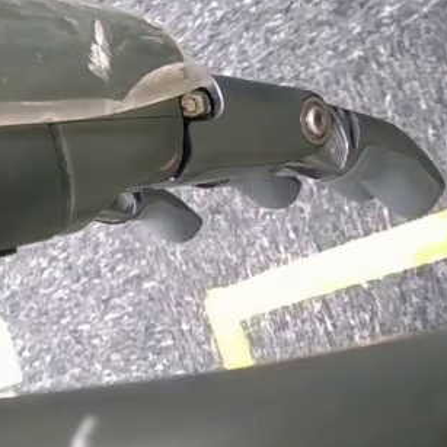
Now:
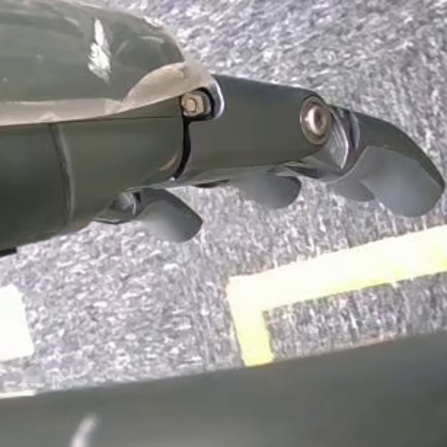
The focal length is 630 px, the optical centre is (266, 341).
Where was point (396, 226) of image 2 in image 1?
[362, 228]
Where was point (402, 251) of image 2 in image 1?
[369, 251]
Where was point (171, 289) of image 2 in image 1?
[151, 306]
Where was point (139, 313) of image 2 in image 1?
[122, 333]
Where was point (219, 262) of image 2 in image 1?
[195, 277]
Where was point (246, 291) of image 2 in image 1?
[223, 303]
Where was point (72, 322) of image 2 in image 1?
[57, 347]
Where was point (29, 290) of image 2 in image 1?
[15, 319]
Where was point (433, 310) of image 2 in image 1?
[403, 307]
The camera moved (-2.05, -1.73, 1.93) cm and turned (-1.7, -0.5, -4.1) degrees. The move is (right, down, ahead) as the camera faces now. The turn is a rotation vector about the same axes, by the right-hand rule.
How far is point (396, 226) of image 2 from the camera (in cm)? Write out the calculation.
Same point in image 1: (362, 228)
Lens distortion: small
Corrected for the turn = (362, 228) rotated by (1.7, 0.5, 4.1) degrees = (377, 216)
Disparity in x = 377 − 396 = -19 px
Pixels from centre = 377 − 266 = 111 px
Depth = (focal length × move right − pixels from centre × move ahead) / disparity = (630 × (-2.05) − 111 × 1.93) / (-19) = (-1291.5 − 214.23) / (-19) = -1505.73 / (-19) = 79.2 cm
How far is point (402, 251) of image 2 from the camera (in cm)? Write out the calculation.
Same point in image 1: (369, 251)
Lens distortion: small
Corrected for the turn = (369, 251) rotated by (1.7, 0.5, 4.1) degrees = (382, 240)
Disparity in x = 382 − 402 = -20 px
Pixels from centre = 382 − 266 = 116 px
Depth = (focal length × move right − pixels from centre × move ahead) / disparity = (630 × (-2.05) − 116 × 1.93) / (-20) = (-1291.5 − 223.88) / (-20) = -1515.38 / (-20) = 75.8 cm
